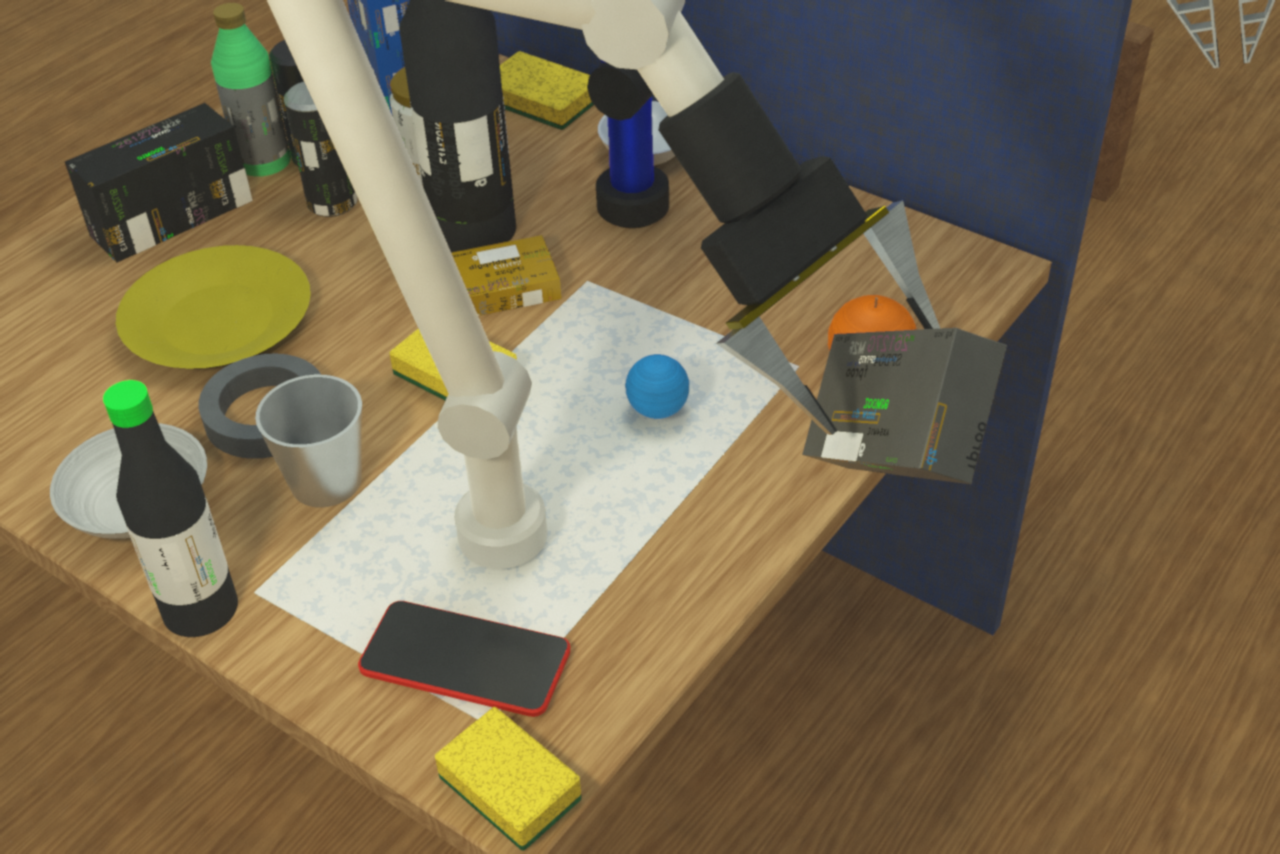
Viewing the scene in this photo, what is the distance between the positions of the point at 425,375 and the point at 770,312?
33.3 cm

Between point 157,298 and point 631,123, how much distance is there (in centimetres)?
48.8

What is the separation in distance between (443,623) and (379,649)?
0.173 ft

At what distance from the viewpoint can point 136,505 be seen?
1117 millimetres

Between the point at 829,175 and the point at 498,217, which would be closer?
the point at 829,175

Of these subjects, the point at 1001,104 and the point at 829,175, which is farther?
the point at 1001,104

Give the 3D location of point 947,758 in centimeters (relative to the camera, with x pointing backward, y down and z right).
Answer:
(-182.9, 38.9, 36.1)

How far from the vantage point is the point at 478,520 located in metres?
1.243

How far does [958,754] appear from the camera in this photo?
1832 millimetres

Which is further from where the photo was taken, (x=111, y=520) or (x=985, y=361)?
(x=111, y=520)

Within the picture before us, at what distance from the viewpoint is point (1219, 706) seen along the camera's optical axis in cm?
187.0

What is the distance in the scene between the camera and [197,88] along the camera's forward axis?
9.637ft

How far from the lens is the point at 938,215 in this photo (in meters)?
1.610

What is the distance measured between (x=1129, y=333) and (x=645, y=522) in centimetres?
132.1

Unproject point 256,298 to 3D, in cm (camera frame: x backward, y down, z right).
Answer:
(-150.9, -12.5, -37.2)

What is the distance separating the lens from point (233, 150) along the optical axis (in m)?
1.582

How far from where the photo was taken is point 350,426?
1259mm
